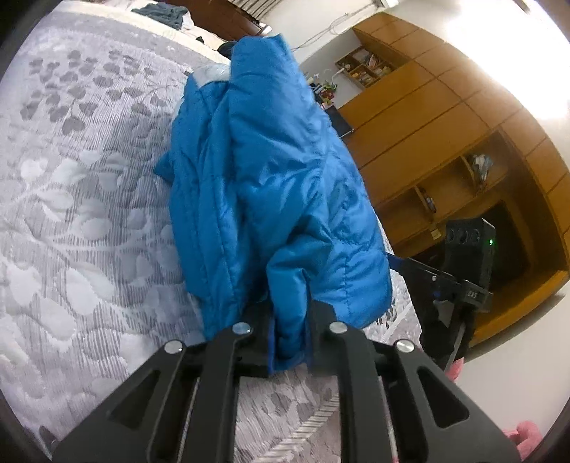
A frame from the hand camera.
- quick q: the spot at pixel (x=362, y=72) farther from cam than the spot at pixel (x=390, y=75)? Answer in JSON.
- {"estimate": true}
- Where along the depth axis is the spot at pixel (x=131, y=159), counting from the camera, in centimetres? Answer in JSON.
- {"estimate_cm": 12.6}
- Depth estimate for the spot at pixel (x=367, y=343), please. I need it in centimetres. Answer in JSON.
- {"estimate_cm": 6.4}
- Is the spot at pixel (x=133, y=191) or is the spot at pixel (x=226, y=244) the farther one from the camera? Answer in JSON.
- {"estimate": "spot at pixel (x=133, y=191)"}
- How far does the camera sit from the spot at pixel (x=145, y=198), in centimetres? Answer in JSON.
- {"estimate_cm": 12.5}
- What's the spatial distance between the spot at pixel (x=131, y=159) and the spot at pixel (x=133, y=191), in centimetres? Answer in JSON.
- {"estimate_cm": 3.1}
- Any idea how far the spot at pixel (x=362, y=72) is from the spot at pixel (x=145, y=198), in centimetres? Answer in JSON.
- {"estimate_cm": 321.9}
